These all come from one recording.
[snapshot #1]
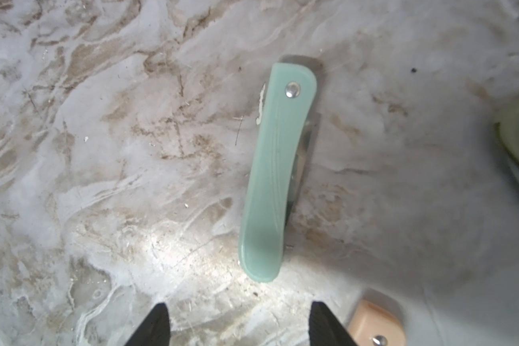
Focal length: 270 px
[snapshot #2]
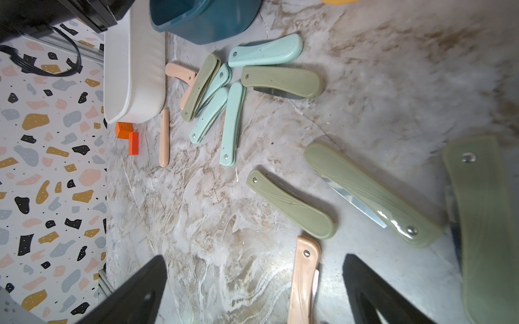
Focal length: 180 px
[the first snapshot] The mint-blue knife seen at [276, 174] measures 2.5 cm across.
